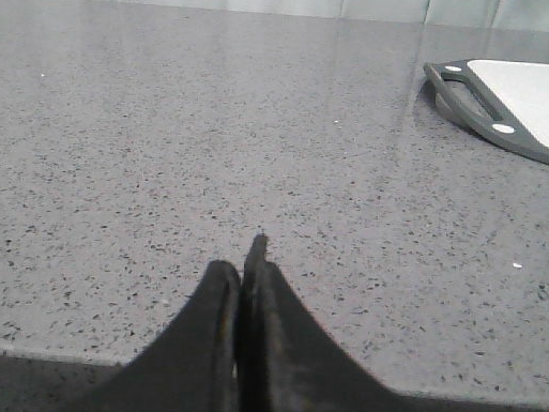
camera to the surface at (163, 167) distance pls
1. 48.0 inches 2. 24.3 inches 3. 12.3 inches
3
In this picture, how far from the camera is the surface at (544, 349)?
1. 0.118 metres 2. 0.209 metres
2
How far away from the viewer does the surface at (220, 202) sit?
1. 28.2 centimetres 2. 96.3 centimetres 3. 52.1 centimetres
1
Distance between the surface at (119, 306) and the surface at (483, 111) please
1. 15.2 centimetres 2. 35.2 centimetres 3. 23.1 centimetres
2
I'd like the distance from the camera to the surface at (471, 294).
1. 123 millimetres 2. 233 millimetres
2
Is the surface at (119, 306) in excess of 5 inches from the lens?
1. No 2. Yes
2
